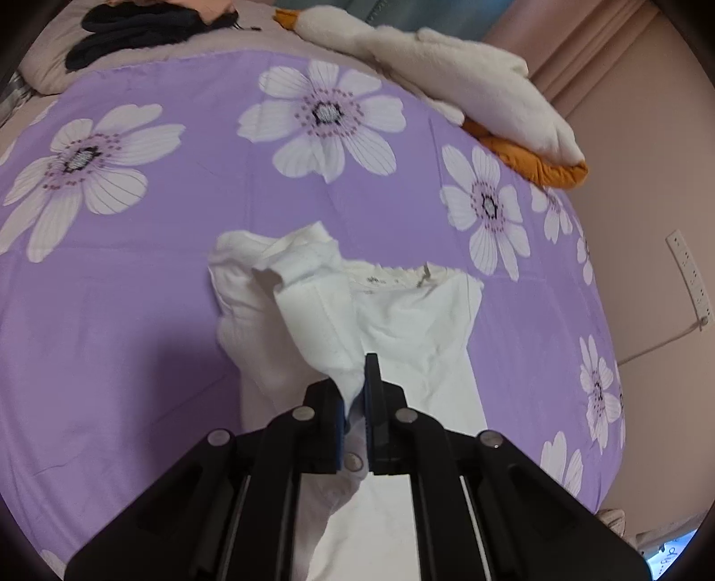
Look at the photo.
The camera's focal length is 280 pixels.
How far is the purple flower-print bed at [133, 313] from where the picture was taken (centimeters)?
14.3 cm
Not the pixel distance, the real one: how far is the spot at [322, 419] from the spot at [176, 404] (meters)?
0.122 m
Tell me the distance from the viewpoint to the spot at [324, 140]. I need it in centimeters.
30.4 cm
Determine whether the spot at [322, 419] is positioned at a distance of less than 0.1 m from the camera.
Yes
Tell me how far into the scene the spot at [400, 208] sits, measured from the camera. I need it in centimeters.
31.6 cm
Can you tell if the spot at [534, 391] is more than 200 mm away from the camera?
Yes
